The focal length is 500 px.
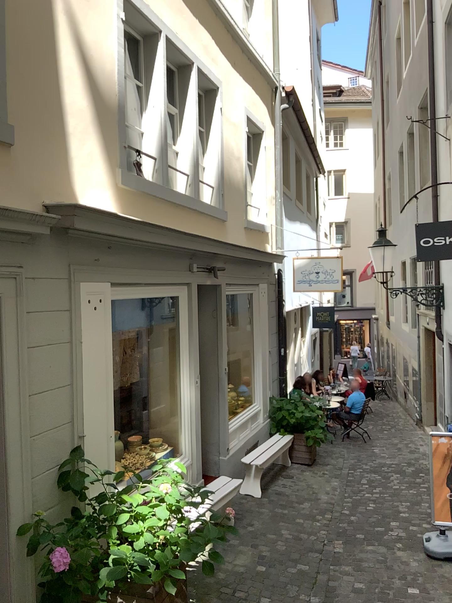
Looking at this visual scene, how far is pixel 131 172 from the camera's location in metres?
4.47

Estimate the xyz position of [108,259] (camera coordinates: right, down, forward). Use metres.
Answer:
(-0.97, -0.33, 4.11)

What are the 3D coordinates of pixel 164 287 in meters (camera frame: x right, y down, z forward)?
(-0.61, -0.12, 4.91)

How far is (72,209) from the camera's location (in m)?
3.41

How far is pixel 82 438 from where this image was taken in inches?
148

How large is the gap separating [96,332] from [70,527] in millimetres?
1406

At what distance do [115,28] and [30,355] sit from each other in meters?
2.83

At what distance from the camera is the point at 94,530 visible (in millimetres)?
3209

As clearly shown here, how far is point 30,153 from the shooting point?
128 inches

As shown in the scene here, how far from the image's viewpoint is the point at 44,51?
133 inches

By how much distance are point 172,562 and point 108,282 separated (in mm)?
2125

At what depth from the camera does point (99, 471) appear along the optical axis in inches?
142

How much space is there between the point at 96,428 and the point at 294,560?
7.34ft

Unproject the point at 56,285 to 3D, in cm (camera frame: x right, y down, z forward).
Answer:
(-118, -10, 347)

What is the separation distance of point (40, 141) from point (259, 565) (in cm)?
393

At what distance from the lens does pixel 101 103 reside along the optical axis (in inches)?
159

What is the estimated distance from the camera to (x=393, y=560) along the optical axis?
4590 millimetres
